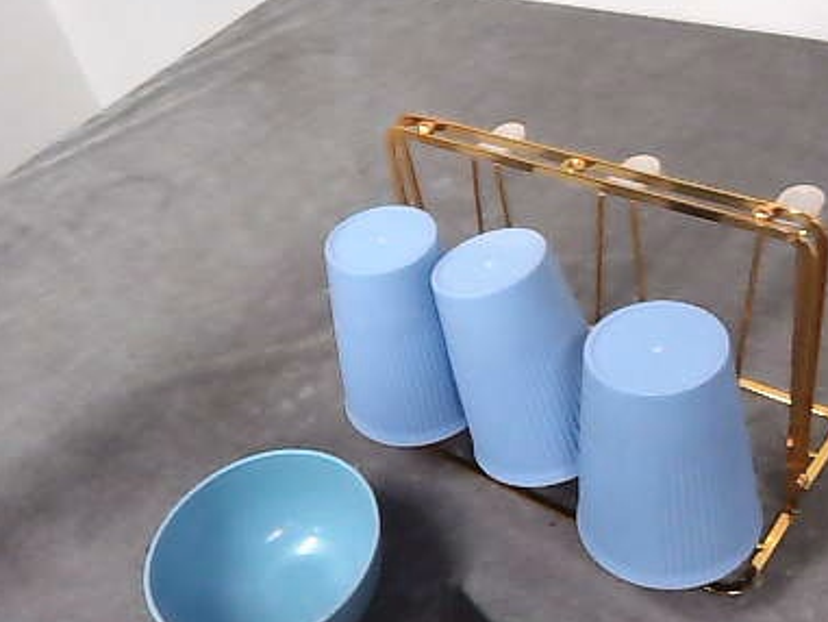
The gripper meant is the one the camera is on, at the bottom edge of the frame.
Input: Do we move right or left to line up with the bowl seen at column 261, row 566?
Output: left
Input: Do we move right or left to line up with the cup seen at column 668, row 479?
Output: right
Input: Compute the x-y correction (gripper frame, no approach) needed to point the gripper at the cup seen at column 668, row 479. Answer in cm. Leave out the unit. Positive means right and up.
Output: [9.9, -10.6]
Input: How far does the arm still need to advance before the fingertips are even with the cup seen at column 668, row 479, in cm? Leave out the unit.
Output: 24.9
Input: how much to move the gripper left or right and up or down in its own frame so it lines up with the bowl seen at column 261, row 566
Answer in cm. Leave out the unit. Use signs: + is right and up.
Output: [-8.7, -21.4]
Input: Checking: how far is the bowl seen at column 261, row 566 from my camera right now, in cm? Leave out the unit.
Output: 53.5
